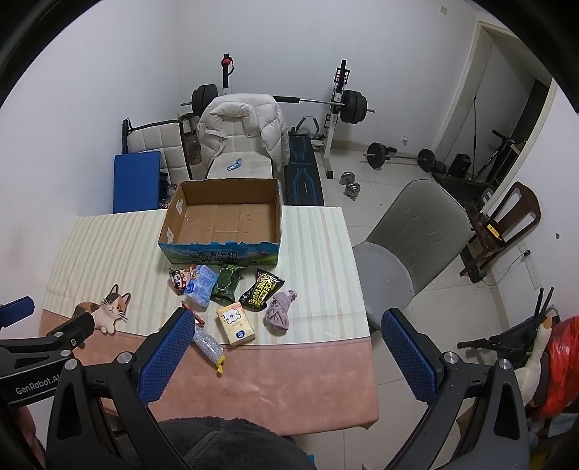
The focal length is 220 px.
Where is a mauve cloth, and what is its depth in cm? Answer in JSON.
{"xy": [278, 312], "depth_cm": 51.4}
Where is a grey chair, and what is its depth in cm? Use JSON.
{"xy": [409, 246], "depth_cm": 93.5}
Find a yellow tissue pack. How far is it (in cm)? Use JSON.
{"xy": [235, 323], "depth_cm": 48.9}
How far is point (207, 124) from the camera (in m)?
1.22
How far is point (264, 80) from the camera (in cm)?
161.1
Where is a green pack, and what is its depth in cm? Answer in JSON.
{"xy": [226, 284], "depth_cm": 54.5}
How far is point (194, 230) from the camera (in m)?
0.67
